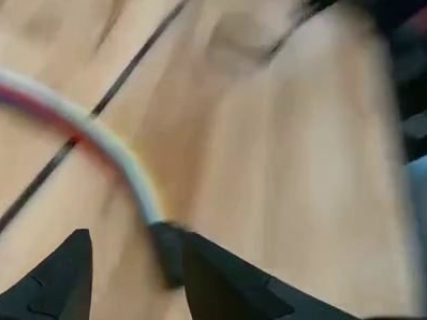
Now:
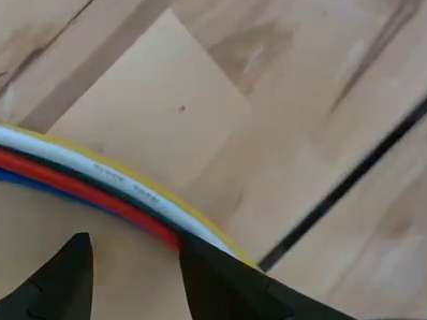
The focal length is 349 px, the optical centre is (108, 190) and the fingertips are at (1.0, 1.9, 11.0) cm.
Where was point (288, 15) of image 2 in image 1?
[56, 12]
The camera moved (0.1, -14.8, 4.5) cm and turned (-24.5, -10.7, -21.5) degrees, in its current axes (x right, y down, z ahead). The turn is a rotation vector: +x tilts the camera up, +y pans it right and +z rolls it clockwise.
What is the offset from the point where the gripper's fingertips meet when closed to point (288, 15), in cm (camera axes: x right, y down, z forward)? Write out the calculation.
Same point in image 1: (56, 12)
Lens distortion: small
Corrected for the turn = (56, 12) rotated by (24.5, 10.7, 21.5) degrees = (249, -246)
Shift in y = -246 - 15 = -261 px
Pixels from centre = -246 - 190 = -436 px
Depth = (focal length * move down - pixels from centre * move ahead) / shift = (349 * (-14.8) - (-436) * 4.5) / (-261) = (-5165.2 - (-1962)) / (-261) = -3203.2 / (-261) = 12.3 cm
Right of the camera = (x - centre x) * depth / focal length = (288 - 108) * 12.3 / 349 = 6.3 cm
Down from the camera = (y - centre y) * depth / focal length = (15 - 190) * 12.3 / 349 = -6.2 cm
From the fingertips = (right, down, depth) - fingertips = (6.3, -6.2, 12.3) - (1.0, 1.9, 11.0) = (5.3, -8.1, 1.3) cm
Would closing now pinch that exact spot? no
